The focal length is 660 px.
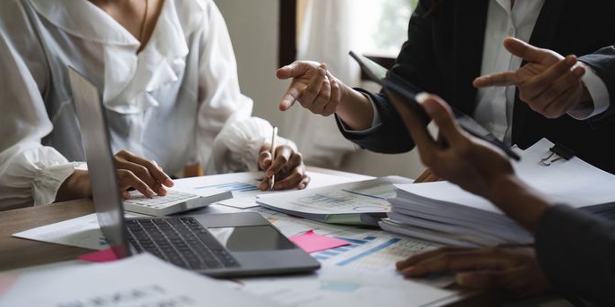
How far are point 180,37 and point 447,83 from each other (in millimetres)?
716

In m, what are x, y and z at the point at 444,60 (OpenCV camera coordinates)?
(0.32, -0.22, 1.54)

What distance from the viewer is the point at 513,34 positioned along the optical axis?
1438 millimetres

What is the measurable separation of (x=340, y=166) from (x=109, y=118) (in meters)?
1.41

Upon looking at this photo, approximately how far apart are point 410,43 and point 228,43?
0.60 meters

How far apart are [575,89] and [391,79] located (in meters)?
0.32

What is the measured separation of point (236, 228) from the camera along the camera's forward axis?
0.95 metres

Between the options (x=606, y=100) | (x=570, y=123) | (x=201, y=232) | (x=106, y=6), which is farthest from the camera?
(x=106, y=6)

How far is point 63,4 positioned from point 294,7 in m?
1.56

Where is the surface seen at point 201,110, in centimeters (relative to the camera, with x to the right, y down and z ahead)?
(-30, -12, 190)

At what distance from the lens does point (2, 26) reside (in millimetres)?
1557

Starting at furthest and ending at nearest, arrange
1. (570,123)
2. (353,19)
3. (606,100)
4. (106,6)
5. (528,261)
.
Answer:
(353,19) → (106,6) → (570,123) → (606,100) → (528,261)

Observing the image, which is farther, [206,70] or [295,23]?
[295,23]

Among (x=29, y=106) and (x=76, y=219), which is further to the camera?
(x=29, y=106)

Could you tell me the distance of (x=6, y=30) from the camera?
1.56 metres

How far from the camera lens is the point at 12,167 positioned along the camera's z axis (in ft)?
4.48

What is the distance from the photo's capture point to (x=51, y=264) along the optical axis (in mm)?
823

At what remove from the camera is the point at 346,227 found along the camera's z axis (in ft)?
3.33

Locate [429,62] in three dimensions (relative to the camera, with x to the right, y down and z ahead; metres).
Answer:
(0.30, -0.22, 1.60)

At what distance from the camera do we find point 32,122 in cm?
151

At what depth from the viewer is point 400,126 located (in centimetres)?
152

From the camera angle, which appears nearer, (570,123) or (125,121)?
(570,123)

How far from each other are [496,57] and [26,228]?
103cm
